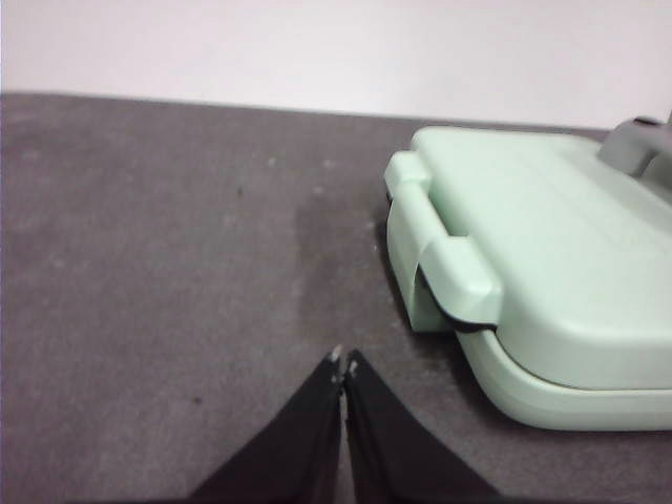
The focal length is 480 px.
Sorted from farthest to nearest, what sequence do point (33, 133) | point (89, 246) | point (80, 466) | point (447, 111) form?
point (447, 111) → point (33, 133) → point (89, 246) → point (80, 466)

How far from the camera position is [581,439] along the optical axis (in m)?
0.257

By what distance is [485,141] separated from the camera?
1.246 ft

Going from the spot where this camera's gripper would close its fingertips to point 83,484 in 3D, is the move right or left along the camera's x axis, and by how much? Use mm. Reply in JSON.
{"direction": "left", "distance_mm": 115}

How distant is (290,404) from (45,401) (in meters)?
0.212

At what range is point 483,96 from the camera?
2.370 ft

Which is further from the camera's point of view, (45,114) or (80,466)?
(45,114)

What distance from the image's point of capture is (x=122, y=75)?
2.113 feet

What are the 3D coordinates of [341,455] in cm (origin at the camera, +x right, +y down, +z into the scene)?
(-0.1, 10.0, 23.7)

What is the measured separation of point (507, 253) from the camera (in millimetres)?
240

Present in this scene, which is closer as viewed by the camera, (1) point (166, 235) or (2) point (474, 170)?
(2) point (474, 170)

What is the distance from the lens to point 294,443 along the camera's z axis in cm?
7.9

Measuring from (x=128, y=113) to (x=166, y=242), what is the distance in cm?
32.0

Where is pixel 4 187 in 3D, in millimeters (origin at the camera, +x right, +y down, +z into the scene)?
(-298, -57, 421)

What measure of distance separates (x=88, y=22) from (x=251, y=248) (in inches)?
17.48

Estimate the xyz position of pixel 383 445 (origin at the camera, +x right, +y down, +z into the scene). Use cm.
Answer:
(0.6, 3.1, 7.7)

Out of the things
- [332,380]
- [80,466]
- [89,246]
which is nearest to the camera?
[332,380]

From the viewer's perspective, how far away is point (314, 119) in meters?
0.668

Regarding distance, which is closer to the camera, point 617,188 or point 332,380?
point 332,380

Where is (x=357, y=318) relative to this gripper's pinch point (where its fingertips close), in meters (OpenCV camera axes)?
(0.008, 0.015, 0.197)

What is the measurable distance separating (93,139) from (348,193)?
0.962ft

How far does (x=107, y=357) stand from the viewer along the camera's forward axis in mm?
271

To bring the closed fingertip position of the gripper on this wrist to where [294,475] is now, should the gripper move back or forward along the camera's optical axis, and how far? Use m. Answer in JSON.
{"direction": "back", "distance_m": 0.052}

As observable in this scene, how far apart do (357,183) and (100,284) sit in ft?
0.877

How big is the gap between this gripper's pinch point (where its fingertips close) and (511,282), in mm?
128

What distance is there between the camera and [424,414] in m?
0.260

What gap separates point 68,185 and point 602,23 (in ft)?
2.349
